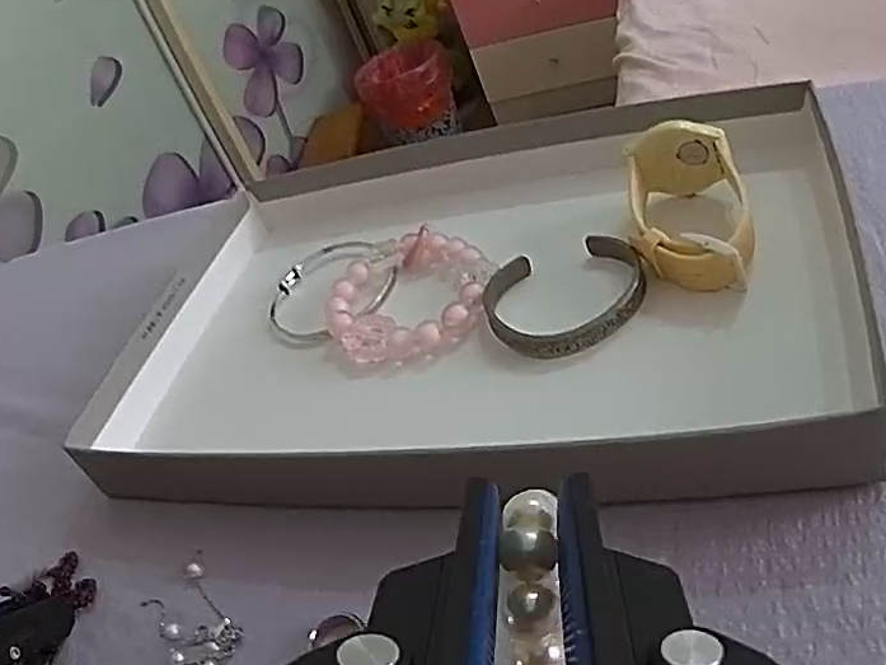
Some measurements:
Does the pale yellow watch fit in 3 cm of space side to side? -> No
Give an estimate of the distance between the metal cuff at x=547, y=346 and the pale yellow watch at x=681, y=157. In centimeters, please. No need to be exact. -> Around 11 cm
